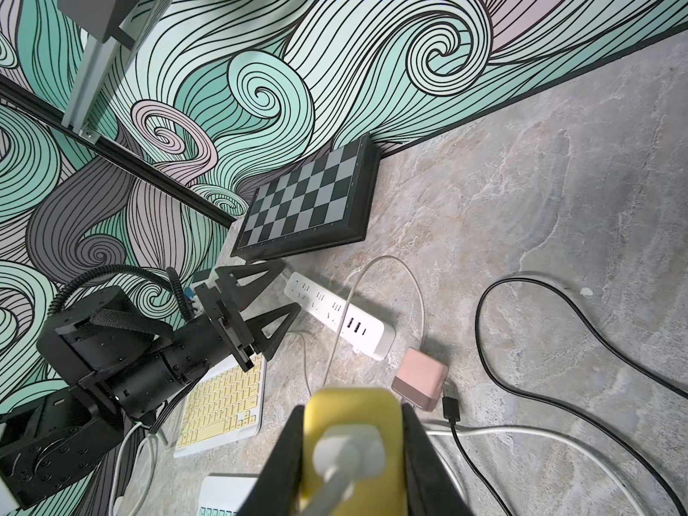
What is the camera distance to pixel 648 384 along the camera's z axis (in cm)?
20.2

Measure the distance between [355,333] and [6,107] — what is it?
0.800 meters

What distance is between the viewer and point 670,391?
0.637 ft

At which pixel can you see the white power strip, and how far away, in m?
(367, 333), 0.356 m

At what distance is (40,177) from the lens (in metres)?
0.609

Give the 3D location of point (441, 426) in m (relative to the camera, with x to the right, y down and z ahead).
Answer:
(0.093, 0.149, 0.276)

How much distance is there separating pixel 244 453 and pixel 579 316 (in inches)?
17.90

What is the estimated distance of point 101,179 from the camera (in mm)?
685

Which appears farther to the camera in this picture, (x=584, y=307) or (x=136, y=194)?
(x=136, y=194)

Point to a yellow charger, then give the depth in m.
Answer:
(351, 415), 0.073 m

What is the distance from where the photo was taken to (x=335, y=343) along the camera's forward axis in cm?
39.2

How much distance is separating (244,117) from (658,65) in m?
0.572

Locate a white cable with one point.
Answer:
(330, 482)

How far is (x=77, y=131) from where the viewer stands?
0.631 m

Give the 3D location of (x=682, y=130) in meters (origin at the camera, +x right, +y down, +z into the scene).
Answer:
(0.294, -0.103, 0.245)

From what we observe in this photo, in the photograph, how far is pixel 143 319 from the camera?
300 millimetres

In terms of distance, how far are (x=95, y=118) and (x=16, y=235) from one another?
0.878 ft

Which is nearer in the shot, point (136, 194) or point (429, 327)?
point (429, 327)

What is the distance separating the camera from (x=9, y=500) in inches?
9.63

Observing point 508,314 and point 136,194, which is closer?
point 508,314
